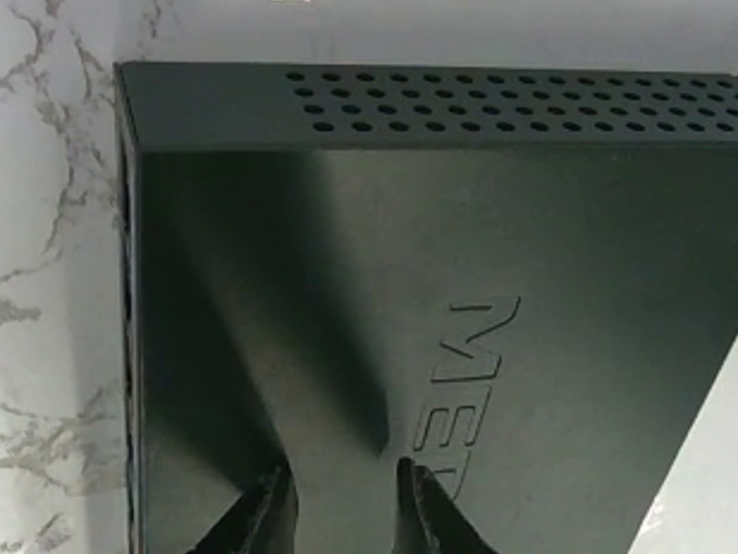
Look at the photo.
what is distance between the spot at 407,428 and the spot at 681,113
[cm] approx. 6.3 centimeters
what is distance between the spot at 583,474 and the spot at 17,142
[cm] approx. 11.1 centimeters
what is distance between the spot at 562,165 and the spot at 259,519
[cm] approx. 6.1 centimeters
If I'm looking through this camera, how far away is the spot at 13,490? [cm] approx. 16.5 centimeters
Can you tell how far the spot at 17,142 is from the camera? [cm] approx. 12.9 centimeters
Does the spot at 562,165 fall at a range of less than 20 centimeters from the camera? yes
